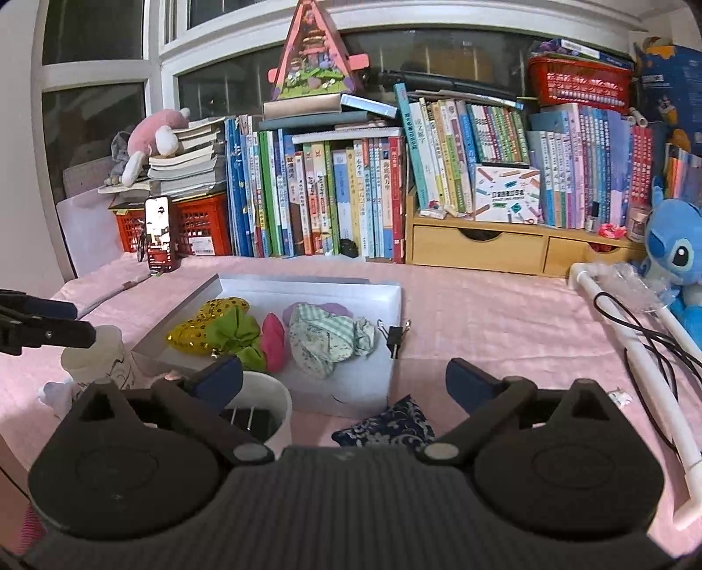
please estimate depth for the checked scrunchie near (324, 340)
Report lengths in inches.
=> 12.5 inches
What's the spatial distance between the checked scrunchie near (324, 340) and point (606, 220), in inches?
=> 21.9 inches
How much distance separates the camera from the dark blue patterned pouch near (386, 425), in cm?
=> 23.9 centimeters
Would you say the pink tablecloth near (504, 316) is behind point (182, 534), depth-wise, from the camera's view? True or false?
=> True
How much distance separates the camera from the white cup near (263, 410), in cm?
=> 20.9 centimeters
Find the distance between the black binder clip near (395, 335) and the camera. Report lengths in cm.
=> 34.0 centimeters
